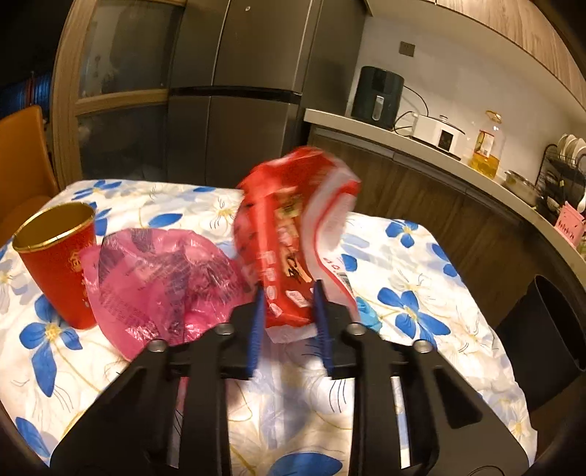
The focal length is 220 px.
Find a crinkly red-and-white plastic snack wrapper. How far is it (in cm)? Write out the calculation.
Location: (297, 200)
Edges: (236, 244), (337, 244)
Apparent size = 337 − 236 = 101 px
True size ≈ 6.6 cm
Distance = focal length × true size / apparent size = 220 × 6.6 / 101 = 14.4 cm
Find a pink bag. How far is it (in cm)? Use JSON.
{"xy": [169, 285], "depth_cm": 10.2}
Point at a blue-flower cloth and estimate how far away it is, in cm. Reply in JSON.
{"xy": [289, 417], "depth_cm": 10.4}
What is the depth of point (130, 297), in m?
0.090
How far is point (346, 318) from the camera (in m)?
0.089
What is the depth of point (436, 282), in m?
0.269
